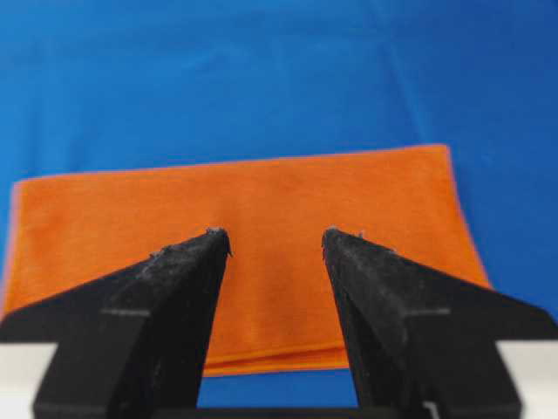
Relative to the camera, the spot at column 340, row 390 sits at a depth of 31.6 cm.
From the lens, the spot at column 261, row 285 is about 34.3 cm away.
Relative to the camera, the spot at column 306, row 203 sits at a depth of 37.5 cm.
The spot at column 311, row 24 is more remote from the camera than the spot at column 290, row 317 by 15.0 cm.
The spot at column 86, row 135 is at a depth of 41.6 cm.
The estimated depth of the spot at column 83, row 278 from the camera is 34.2 cm.
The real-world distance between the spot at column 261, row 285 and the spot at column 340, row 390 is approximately 7.6 cm.
